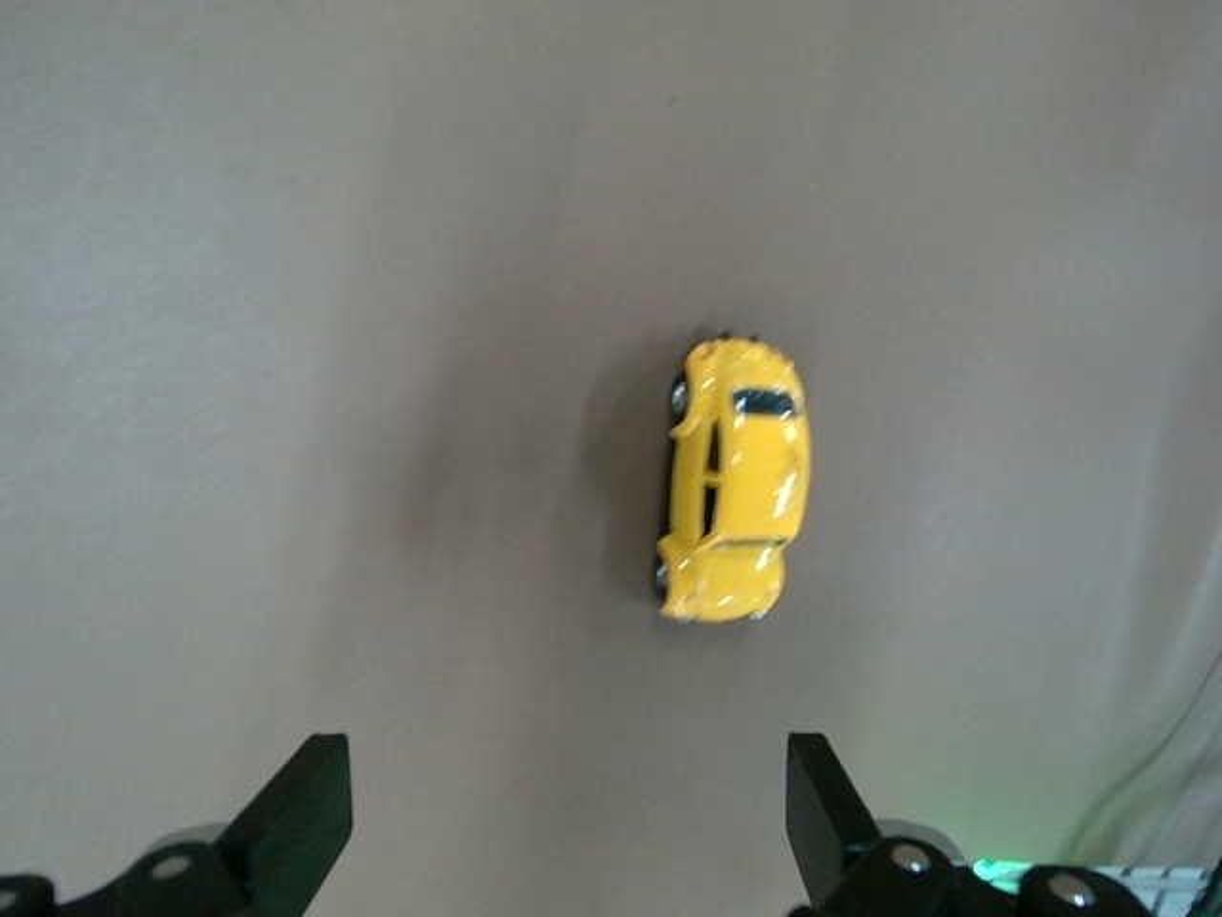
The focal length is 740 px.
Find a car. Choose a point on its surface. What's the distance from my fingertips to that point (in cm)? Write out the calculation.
Where the fingertips would meet: at (570, 746), depth ≈ 16.4 cm
Car: at (736, 480), depth ≈ 25.1 cm
Forward = object depth - fingertip depth = 25.1 - 16.4 = 8.7 cm
Right of the fingertips ≈ 5.1 cm
Down from the fingertips ≈ -5.8 cm
Straight-line distance = sqrt(forward^2 + right^2 + down^2) = sqrt(8.7^2 + 5.1^2 + (-5.8)^2) = 11.6 cm
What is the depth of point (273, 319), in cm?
22.4
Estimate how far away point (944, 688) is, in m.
0.35
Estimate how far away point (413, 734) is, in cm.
26.3
